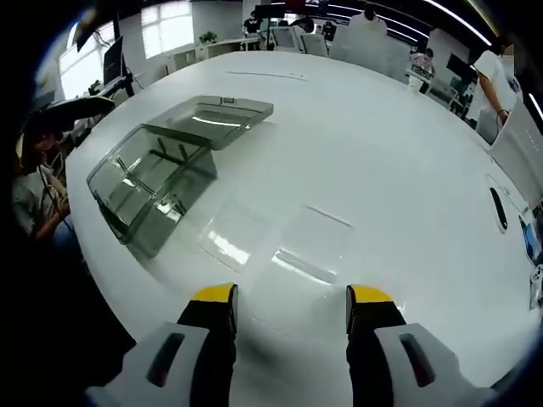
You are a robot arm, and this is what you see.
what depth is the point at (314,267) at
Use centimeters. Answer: roughly 13.2 cm
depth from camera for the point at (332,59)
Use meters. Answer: roughly 0.718 m
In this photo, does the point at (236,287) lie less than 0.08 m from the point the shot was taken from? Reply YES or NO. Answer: NO
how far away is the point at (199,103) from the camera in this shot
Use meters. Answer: roughly 0.242 m
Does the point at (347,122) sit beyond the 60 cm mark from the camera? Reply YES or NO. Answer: NO
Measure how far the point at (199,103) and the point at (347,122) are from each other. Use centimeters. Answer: roughly 25.1 cm
